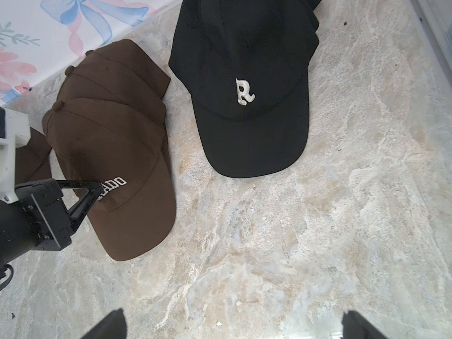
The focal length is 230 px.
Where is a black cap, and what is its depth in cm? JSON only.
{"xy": [246, 39], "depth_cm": 26.3}
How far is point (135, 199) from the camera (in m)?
0.36
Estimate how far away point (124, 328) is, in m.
0.10
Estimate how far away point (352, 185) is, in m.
0.32
